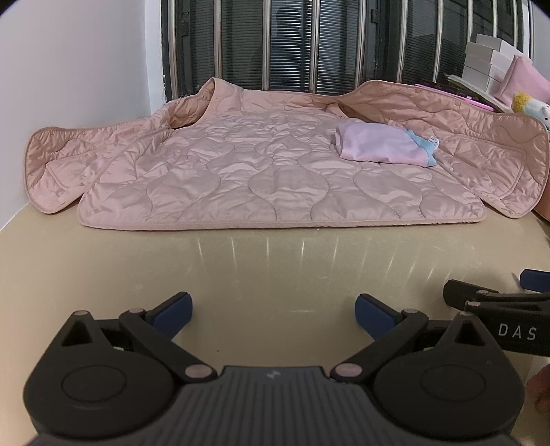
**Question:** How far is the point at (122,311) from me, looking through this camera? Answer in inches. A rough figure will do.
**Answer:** around 6 in

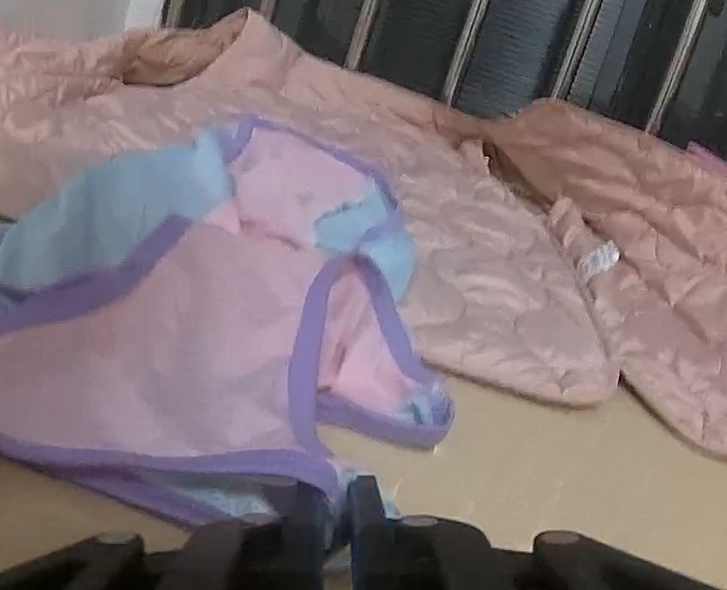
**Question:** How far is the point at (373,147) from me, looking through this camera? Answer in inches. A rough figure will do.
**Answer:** around 26 in

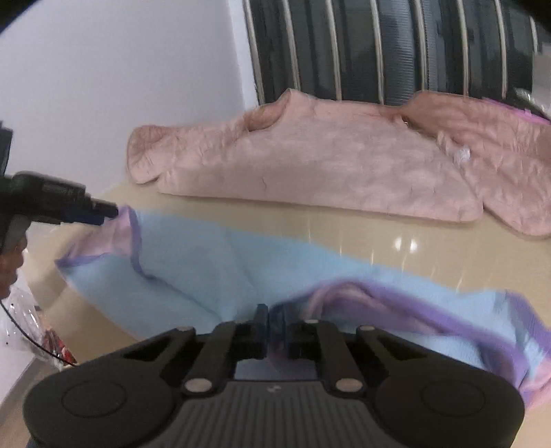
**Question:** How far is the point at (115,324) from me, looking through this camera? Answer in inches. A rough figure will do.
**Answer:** around 7 in

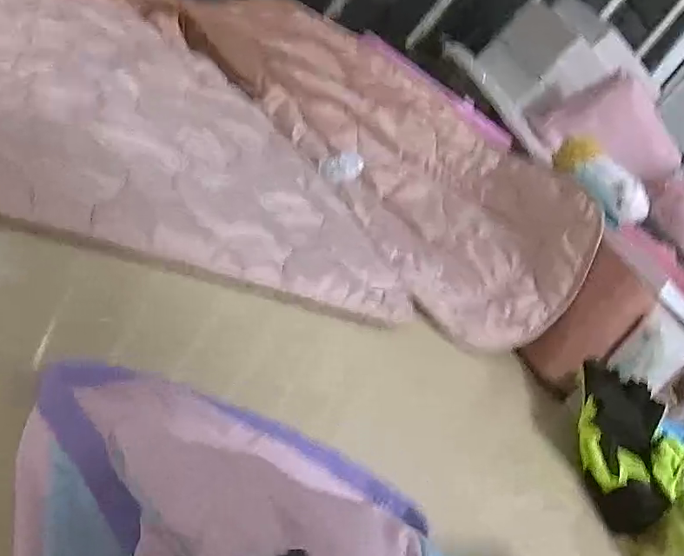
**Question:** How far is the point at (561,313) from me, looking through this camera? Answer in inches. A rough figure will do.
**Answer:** around 22 in

